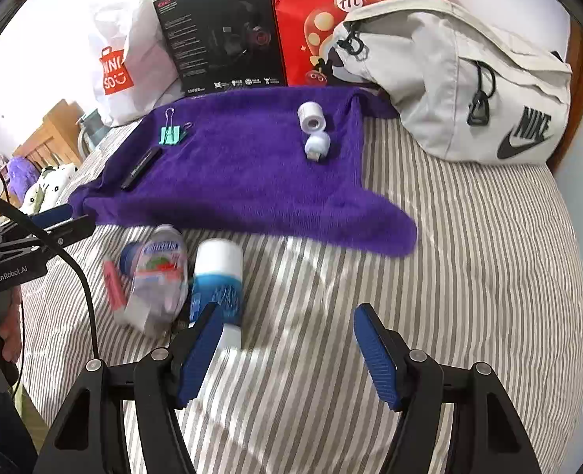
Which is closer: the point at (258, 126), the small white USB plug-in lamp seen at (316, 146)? The small white USB plug-in lamp seen at (316, 146), I think.
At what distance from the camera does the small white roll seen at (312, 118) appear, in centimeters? Looks like 24.4 cm.
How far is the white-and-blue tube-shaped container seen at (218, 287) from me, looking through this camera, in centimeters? The depth is 14.9 cm.
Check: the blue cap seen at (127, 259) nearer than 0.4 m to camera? yes
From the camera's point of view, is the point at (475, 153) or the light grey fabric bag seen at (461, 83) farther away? The more distant is the point at (475, 153).
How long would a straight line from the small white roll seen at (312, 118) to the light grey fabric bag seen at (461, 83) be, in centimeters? Best guess: 16.5 cm.
